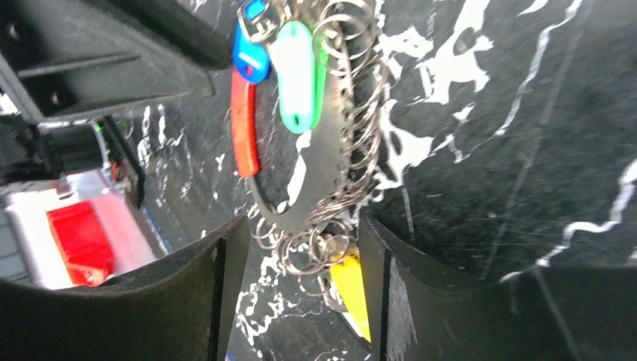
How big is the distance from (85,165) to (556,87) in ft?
1.59

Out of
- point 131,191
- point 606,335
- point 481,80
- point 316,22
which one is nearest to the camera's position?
point 606,335

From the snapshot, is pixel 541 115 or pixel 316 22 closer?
pixel 541 115

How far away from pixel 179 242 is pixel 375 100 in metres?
0.30

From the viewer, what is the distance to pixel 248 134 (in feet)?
0.64

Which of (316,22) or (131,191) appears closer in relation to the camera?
(316,22)

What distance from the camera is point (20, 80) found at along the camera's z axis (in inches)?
5.51

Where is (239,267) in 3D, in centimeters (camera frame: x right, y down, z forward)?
(-3.2, 3.3, 13.1)

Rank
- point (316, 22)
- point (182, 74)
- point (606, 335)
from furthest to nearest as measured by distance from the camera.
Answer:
point (182, 74) → point (316, 22) → point (606, 335)

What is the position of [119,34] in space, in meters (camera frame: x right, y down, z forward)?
(-0.089, -0.067, 0.144)

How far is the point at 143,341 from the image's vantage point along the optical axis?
59 mm

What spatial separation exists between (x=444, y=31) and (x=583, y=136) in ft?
0.17

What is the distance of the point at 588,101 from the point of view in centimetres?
8.6

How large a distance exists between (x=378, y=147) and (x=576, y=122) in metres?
0.07

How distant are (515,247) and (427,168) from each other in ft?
0.13

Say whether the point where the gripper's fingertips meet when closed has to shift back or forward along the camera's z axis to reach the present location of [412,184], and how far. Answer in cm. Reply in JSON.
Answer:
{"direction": "back", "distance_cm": 1.9}

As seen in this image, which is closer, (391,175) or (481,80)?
(481,80)

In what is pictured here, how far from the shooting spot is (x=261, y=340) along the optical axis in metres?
0.27

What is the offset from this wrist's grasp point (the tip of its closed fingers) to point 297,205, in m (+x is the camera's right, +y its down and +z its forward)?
(-0.005, -0.005, 0.038)

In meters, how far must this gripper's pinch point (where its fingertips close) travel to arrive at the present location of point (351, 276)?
0.04

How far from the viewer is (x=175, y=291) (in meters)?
0.07

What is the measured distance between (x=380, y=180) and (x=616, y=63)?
8.2cm

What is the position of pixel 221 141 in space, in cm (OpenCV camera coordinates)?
(-6.8, -3.0, 22.8)

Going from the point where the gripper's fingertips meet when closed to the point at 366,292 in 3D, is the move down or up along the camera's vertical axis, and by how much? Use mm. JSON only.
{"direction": "down", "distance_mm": 24}

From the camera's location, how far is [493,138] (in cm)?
10.5

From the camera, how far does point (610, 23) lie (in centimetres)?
8.0

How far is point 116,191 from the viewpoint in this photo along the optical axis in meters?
0.49
